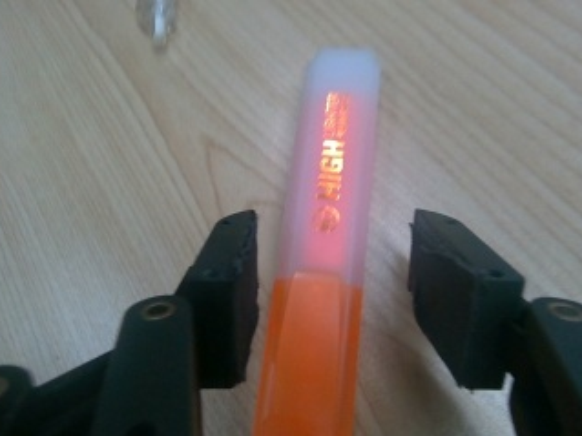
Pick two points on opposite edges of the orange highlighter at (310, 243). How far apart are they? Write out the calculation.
Real size ≈ 2.3 cm
Edge pixels: (281, 241), (365, 247)
Size in the image = √((365 - 281)² + (247 - 241)²) = 84 px
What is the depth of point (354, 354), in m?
0.098
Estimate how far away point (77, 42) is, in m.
0.166
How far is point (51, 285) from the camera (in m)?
0.125
